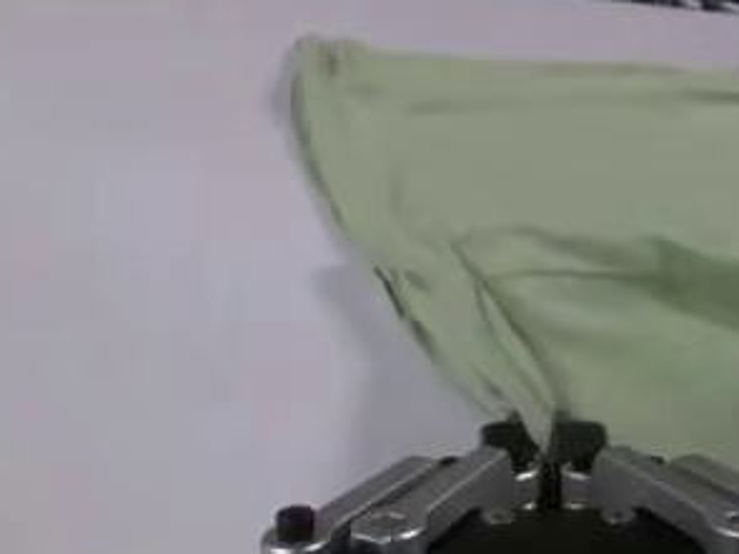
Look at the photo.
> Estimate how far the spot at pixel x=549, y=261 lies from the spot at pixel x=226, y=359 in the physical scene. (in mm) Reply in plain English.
The distance of the spot at pixel x=226, y=359 from the spot at pixel x=549, y=261 is about 128 millimeters.
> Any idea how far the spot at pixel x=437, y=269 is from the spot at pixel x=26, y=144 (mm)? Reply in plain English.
The estimated distance from the spot at pixel x=26, y=144 to the spot at pixel x=437, y=269 is 183 millimeters.
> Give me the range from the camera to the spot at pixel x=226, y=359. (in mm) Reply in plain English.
From the lens, the spot at pixel x=226, y=359 is about 273 millimeters away.
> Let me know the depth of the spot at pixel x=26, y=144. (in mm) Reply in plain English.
The distance from the camera to the spot at pixel x=26, y=144 is 363 millimeters.
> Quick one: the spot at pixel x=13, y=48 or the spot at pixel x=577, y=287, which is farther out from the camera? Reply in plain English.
Comparing the spot at pixel x=13, y=48 and the spot at pixel x=577, y=287, the more distant object is the spot at pixel x=13, y=48.
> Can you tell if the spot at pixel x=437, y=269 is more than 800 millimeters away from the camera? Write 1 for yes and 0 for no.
0
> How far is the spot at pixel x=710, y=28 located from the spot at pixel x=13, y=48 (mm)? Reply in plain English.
The spot at pixel x=710, y=28 and the spot at pixel x=13, y=48 are 464 millimeters apart.
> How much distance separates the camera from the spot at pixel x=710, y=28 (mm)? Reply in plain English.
The spot at pixel x=710, y=28 appears at a camera distance of 587 millimeters.
